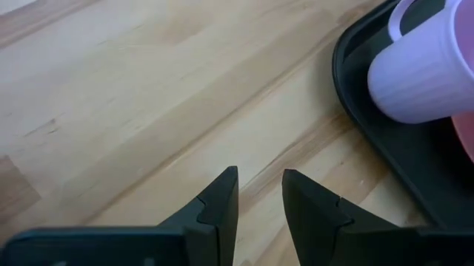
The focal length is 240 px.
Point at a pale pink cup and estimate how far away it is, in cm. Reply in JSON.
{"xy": [422, 69], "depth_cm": 18.3}
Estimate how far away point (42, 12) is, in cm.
18.9
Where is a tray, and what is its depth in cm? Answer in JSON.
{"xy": [420, 150], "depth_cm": 25.0}
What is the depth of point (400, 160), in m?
0.242
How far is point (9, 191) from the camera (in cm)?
16.3
